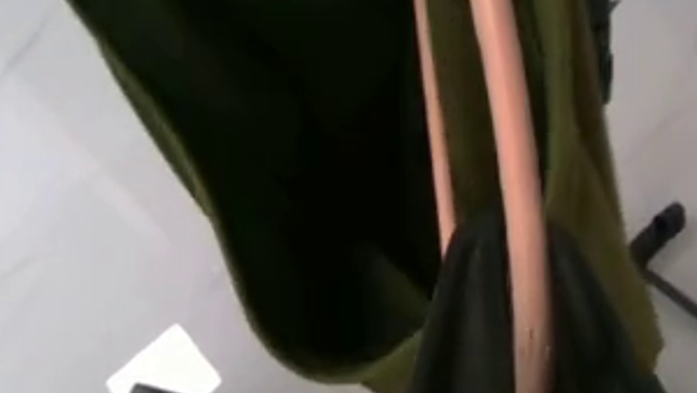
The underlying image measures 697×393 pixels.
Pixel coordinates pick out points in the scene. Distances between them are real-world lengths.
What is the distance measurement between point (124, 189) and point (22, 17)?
29.21 inches

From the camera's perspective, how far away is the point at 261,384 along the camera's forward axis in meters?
1.261

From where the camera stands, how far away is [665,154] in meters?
1.279

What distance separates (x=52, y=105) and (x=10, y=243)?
372mm

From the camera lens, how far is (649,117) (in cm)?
133.5

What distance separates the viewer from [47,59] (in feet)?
6.377

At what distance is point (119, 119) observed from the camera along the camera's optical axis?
1741mm

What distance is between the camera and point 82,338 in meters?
1.424

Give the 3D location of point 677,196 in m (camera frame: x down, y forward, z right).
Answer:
(-0.002, 1.227, 0.561)

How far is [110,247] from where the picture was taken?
1534mm

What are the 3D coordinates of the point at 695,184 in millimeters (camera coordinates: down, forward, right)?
(-22, 1227, 595)

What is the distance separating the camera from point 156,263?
1477mm

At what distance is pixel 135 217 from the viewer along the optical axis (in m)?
1.562

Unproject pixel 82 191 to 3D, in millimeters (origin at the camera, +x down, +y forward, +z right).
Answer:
(-6, 1644, -544)
